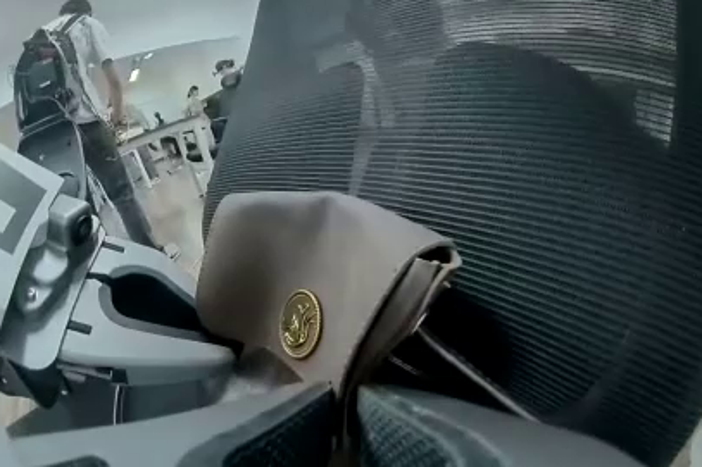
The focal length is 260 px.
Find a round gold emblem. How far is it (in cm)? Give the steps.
Position in the image: (302, 319)
Edges: (300, 290), (300, 357)
Size in pixels = 357 - 290 = 67 px
True size ≈ 3.2 cm
Depth = focal length × true size / size in pixels = 260 × 3.2 / 67 = 12.4 cm
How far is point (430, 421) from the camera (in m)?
0.073
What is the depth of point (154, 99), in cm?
354.8
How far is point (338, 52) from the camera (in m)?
0.188
